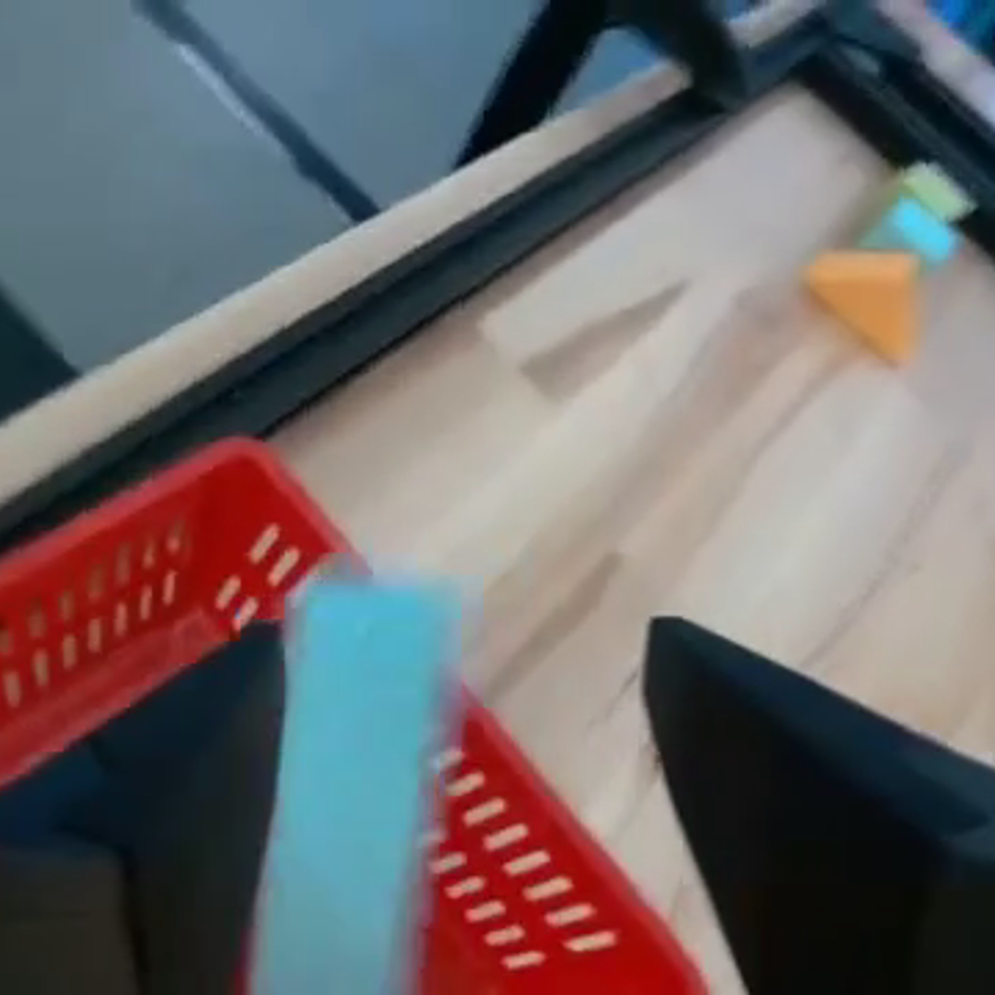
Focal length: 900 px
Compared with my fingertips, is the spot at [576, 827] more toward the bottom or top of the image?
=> bottom
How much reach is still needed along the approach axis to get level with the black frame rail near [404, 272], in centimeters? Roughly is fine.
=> 19 cm
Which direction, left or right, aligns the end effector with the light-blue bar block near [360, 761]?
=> left
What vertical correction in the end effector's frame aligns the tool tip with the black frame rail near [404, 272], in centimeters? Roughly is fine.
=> up 3 cm
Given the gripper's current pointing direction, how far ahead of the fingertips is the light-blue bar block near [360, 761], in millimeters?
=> 40 mm
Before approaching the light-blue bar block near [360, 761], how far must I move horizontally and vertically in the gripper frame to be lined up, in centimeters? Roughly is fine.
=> left 1 cm and down 4 cm
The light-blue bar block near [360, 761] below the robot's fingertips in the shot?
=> yes
